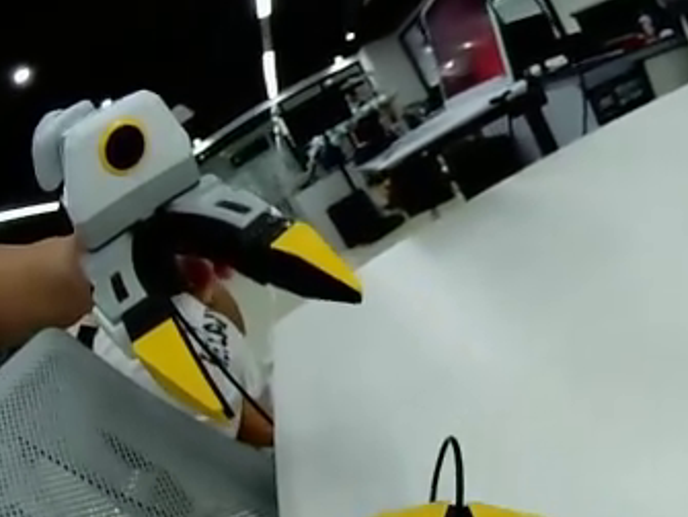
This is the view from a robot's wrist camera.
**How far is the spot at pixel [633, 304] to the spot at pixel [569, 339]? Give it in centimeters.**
4.3 cm

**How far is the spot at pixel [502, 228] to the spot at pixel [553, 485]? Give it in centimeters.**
30.5 cm

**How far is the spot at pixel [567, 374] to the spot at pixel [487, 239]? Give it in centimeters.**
23.1 cm

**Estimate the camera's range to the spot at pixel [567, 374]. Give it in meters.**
0.191 m

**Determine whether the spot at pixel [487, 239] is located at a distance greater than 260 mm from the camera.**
yes

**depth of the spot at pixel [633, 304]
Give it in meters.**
0.202 m

